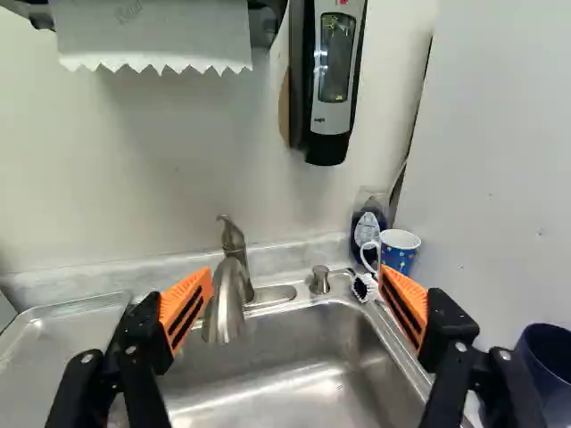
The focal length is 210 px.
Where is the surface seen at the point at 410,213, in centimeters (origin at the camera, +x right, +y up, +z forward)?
(28.1, 2.1, 51.1)

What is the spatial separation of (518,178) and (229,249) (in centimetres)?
48.3

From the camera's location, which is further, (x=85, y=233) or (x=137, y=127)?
(x=85, y=233)

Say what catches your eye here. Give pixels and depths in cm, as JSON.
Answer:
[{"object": "stainless-steel sink", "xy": [285, 343], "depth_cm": 51.6}, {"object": "grey-and-black wall dispenser", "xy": [332, 80], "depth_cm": 36.2}, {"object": "white paper towel", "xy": [151, 32], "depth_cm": 21.5}, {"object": "white-handled brush", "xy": [363, 285], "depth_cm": 49.5}, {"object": "brushed-metal faucet", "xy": [227, 294], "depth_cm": 26.9}, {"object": "shallow metal tray", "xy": [58, 343], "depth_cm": 40.9}]

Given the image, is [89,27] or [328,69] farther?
[328,69]

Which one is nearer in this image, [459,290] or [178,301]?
[178,301]

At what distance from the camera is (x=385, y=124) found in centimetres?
51.1

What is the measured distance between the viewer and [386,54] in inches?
17.36

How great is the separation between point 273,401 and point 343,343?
0.687 ft

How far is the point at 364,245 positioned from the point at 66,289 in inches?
27.47

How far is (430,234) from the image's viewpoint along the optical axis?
0.460 meters

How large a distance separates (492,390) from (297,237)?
0.506 meters

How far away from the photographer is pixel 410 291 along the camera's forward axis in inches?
5.48

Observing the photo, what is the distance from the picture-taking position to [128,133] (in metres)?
0.401

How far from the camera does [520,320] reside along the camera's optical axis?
0.306m

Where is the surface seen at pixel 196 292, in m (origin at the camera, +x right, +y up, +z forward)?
(-0.072, -0.051, 0.157)

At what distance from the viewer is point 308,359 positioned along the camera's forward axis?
54.2 cm

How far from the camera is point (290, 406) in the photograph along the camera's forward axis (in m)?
0.486
